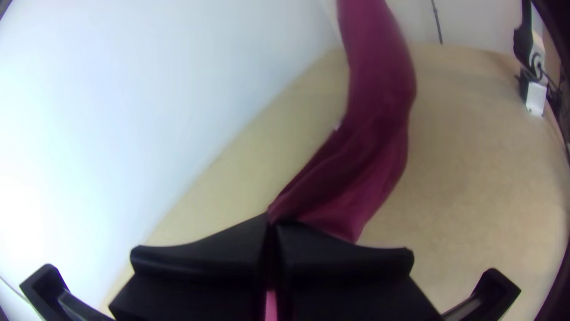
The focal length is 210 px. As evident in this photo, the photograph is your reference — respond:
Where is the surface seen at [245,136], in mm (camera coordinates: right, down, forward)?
(-62, -70, 503)

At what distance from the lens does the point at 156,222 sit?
1.743 feet

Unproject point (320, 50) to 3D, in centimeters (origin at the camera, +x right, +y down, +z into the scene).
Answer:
(23.8, -53.9, 84.0)

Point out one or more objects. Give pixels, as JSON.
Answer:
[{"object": "cloth", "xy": [380, 107]}]

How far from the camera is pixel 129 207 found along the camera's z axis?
0.469 m

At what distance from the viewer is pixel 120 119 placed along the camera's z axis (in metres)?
0.412

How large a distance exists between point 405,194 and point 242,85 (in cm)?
57.4

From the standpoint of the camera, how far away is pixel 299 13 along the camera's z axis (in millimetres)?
710

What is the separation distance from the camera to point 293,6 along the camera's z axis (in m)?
0.679

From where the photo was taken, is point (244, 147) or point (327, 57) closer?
point (244, 147)

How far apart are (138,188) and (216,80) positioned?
386mm

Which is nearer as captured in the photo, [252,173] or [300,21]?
[252,173]

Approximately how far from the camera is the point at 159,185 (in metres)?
0.522

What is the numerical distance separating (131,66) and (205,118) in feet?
0.887

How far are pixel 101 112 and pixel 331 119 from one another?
1.785 ft

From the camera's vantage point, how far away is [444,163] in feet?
0.652

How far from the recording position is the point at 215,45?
532 mm

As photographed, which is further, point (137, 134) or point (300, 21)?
point (300, 21)
